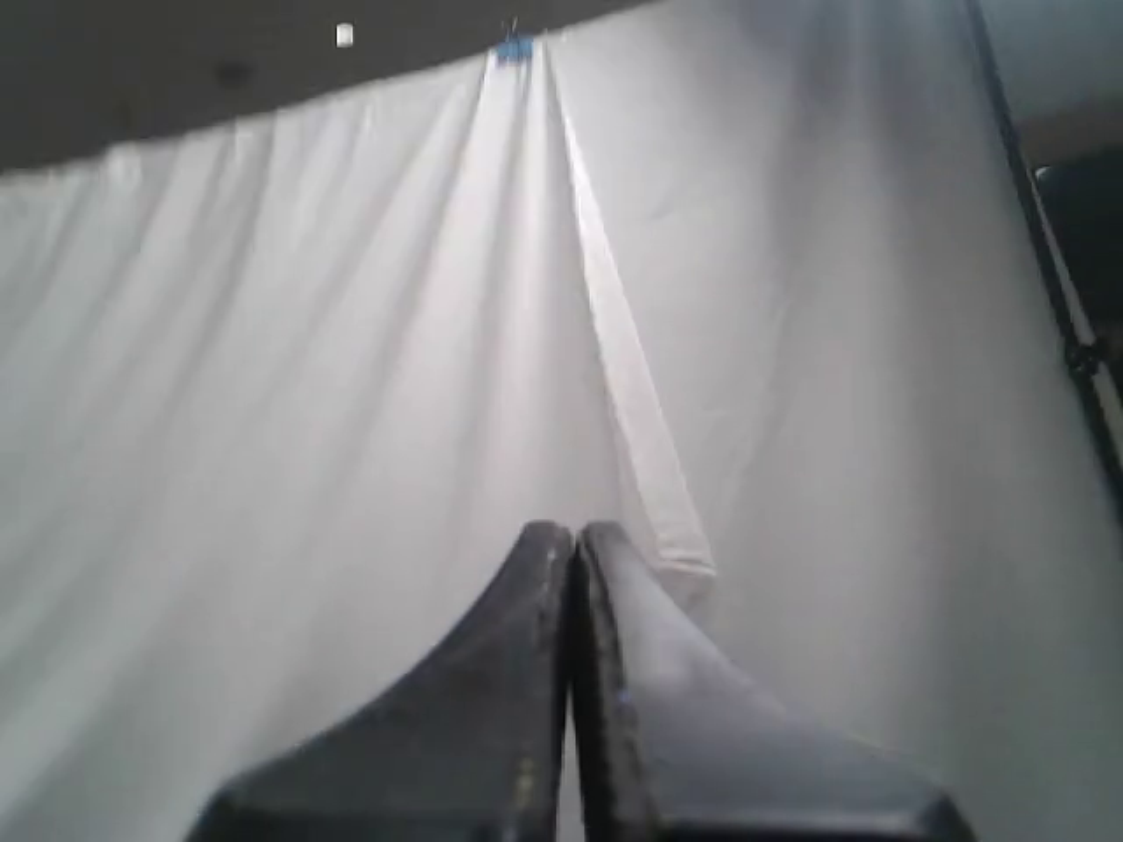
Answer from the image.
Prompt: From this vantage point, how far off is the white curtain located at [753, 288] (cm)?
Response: Around 108.7 centimeters

